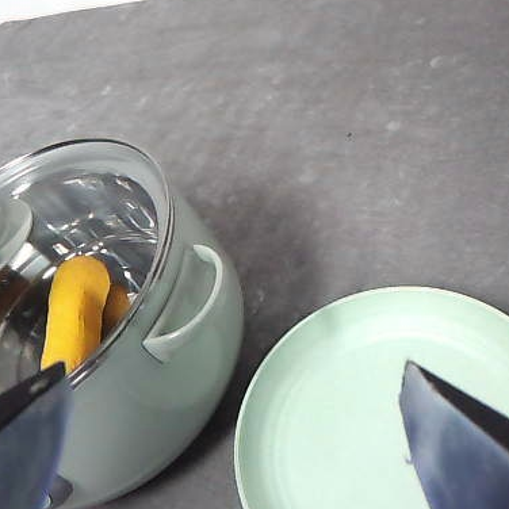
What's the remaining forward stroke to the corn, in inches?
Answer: Approx. 11.3 inches.
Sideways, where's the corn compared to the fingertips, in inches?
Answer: Left 4.5 inches.
